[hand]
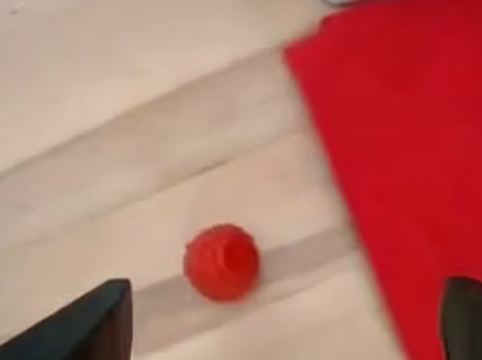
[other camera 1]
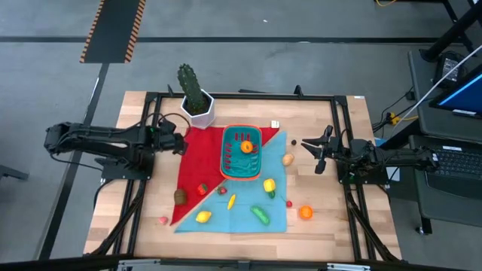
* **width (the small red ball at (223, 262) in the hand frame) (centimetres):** 2
